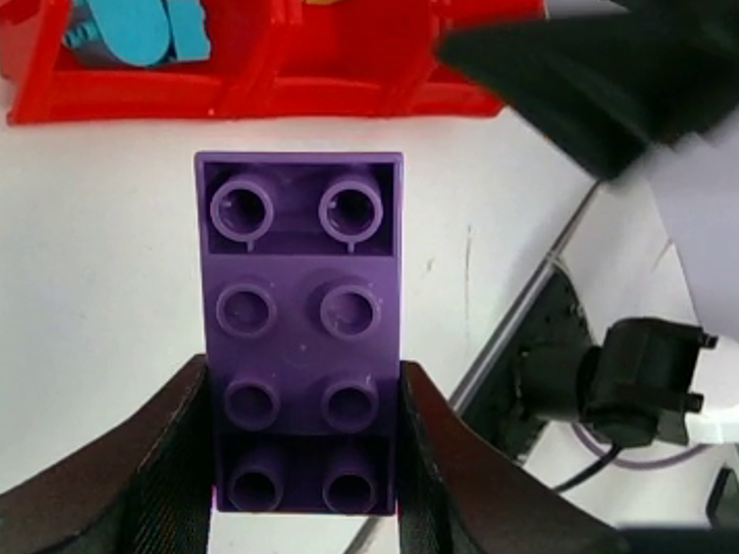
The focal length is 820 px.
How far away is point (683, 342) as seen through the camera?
56.0 centimetres

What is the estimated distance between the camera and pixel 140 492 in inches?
3.40

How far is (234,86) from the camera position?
0.40 meters

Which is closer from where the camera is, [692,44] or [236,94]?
[692,44]

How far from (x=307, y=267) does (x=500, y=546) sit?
6.5cm

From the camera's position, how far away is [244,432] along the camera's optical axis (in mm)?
136

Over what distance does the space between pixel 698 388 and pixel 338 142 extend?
0.29 metres

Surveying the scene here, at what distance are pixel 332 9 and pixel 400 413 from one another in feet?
1.41

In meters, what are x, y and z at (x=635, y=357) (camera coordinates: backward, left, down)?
(-0.568, -0.184, 0.055)

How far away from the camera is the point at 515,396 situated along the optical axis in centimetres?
65.1

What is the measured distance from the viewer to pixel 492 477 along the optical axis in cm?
9.3

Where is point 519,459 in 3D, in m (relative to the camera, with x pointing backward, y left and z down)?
(-0.678, -0.124, 0.151)

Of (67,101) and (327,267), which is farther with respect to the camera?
(67,101)

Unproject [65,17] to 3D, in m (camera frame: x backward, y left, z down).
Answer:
(-0.312, 0.118, -0.101)

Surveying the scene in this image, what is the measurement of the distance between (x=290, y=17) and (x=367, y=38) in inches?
4.69

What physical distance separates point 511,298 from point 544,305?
0.04 m

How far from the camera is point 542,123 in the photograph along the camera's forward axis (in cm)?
27.7

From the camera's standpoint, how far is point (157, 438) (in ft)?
0.33

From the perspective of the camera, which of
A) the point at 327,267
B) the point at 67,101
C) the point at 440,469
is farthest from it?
the point at 67,101

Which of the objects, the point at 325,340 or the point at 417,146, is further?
the point at 417,146

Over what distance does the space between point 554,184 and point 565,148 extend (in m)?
0.45

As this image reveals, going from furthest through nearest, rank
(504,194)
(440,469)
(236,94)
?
1. (504,194)
2. (236,94)
3. (440,469)

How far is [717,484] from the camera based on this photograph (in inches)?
38.64
